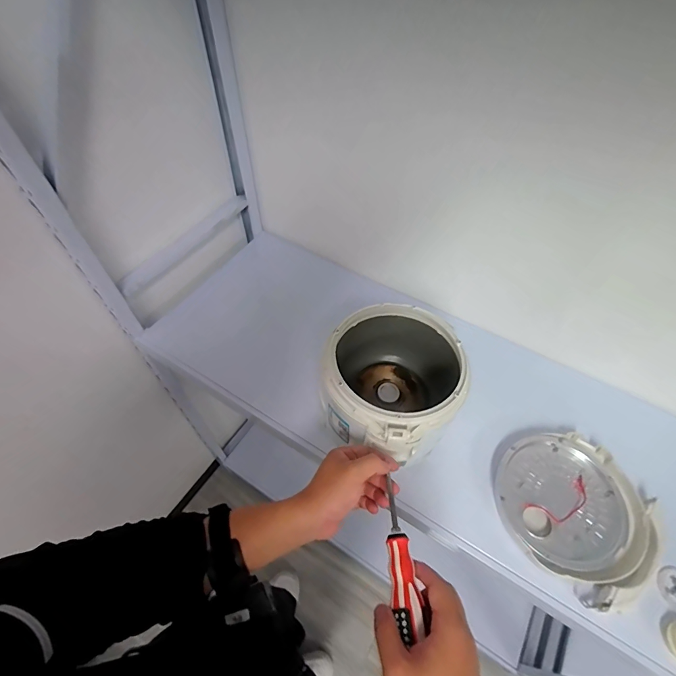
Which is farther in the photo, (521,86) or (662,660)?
(521,86)

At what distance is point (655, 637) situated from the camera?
1.637 feet

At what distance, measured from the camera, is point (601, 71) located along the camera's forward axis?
0.649 metres

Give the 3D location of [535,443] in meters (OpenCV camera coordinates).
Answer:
(0.322, 0.173, 0.621)

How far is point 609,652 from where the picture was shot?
1068 mm

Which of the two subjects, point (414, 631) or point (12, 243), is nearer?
point (414, 631)

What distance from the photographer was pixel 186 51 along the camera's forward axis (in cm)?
61.5

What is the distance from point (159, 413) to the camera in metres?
1.055

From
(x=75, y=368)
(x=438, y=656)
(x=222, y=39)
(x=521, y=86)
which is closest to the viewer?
(x=438, y=656)

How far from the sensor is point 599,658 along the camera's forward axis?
42.32 inches

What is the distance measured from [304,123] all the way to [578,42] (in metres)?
0.512

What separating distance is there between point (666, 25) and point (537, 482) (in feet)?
2.422

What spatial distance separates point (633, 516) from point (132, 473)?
120.0cm

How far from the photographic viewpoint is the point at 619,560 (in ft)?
1.734

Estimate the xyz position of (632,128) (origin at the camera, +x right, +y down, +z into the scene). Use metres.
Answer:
(0.510, -0.362, 0.658)

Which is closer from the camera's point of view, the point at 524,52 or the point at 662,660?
the point at 662,660

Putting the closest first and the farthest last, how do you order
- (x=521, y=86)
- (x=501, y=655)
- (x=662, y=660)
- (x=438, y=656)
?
(x=438, y=656) → (x=662, y=660) → (x=521, y=86) → (x=501, y=655)

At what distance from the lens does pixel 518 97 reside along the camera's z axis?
2.365 feet

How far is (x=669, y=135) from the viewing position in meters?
0.633

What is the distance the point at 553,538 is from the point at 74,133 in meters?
0.878

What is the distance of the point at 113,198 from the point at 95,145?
11.0 cm

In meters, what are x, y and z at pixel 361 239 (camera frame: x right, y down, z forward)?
(0.061, -0.258, 0.995)

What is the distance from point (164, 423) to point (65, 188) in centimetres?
71.0
